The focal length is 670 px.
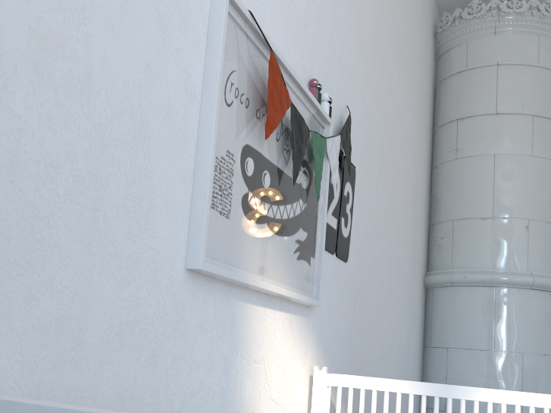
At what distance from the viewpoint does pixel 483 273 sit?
11.1 ft

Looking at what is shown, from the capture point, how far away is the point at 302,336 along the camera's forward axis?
1653mm

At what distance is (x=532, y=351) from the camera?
3313 millimetres

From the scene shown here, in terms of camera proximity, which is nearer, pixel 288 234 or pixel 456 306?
pixel 288 234

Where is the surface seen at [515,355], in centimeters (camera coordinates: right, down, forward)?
(116, 72, 330)

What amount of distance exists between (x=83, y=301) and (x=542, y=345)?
3004 millimetres

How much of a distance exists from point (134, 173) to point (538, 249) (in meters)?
2.92

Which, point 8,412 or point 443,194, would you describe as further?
point 443,194

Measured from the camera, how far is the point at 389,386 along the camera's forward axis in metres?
1.71

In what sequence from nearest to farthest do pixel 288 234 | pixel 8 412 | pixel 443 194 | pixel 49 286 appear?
pixel 8 412, pixel 49 286, pixel 288 234, pixel 443 194

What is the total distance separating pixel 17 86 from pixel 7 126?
5 centimetres

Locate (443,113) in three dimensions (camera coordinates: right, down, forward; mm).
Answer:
(925, -512, 3811)

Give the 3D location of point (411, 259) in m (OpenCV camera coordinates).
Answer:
(0.66, 0.26, 3.28)

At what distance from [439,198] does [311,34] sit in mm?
2179

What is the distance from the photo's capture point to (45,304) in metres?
0.75

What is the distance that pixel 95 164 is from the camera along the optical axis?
846mm

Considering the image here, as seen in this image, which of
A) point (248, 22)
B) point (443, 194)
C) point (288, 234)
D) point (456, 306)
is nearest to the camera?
point (248, 22)

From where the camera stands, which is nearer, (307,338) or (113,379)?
(113,379)

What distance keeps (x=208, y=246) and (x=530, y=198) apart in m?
2.75

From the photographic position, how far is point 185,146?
1.08 metres

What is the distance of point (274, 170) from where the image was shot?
4.59 feet

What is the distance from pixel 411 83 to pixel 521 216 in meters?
0.90

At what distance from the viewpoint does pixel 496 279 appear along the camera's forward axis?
3353 mm
